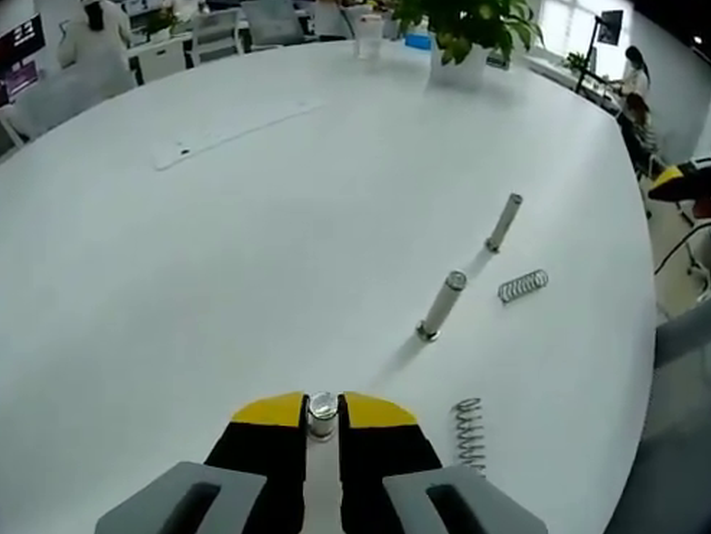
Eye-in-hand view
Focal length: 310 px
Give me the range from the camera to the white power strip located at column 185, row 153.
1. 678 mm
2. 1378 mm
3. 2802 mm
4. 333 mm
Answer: 4
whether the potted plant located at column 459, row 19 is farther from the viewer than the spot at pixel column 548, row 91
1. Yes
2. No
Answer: 2
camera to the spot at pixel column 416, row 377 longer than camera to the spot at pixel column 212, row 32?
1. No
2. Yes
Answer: 1
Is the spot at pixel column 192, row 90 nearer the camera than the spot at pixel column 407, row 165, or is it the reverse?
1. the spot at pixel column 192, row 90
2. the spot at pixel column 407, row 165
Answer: 2
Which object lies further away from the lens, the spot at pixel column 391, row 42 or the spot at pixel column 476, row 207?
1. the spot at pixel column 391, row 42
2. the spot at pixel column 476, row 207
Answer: 1
